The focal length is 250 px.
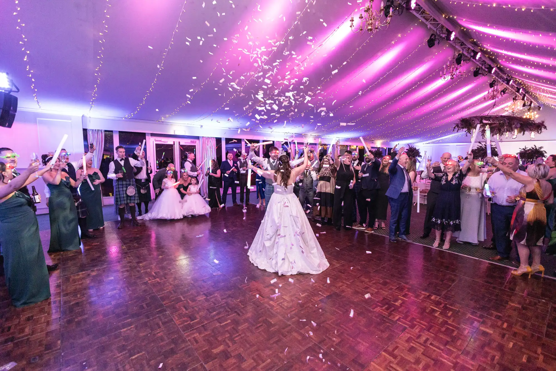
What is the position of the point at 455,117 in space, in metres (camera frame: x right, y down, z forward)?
(9.47, -3.61, 13.30)

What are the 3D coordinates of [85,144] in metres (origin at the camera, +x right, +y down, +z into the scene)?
(-6.42, -1.37, 8.30)

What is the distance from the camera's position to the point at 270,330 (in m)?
2.29

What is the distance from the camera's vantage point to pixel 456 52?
6.48 meters

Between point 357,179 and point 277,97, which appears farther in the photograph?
point 277,97

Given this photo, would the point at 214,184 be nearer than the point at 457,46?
No

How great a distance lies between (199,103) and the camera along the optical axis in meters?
7.66

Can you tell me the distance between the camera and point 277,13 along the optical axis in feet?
14.0

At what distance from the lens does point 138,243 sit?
15.4 ft

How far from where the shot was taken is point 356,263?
379cm

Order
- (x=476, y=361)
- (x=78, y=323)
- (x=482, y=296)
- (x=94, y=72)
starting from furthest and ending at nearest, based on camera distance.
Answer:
(x=94, y=72)
(x=482, y=296)
(x=78, y=323)
(x=476, y=361)

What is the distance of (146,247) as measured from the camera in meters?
4.50

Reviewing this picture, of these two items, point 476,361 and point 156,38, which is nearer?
point 476,361

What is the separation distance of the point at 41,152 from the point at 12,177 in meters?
6.08

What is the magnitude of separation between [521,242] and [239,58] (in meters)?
5.69

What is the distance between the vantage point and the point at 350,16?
4625 millimetres

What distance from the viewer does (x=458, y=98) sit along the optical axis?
407 inches

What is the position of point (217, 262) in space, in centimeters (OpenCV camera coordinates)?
(-92, 118, 382)

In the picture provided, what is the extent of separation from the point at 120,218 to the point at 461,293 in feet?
21.7

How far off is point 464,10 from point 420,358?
532 centimetres

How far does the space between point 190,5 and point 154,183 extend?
4.65 metres

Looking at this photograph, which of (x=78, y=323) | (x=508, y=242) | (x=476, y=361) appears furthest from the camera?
(x=508, y=242)

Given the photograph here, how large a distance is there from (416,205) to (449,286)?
662cm
